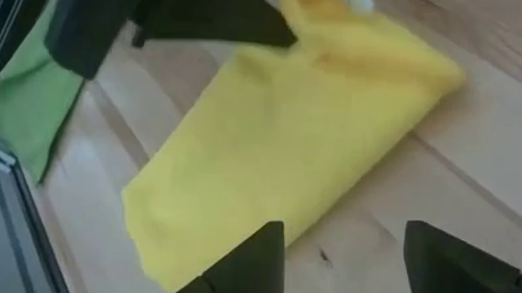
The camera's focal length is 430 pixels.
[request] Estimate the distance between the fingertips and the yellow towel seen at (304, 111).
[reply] about 12.9 centimetres
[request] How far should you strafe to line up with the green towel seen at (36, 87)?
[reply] left by 28.8 centimetres
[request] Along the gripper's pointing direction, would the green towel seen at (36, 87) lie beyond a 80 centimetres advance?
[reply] no
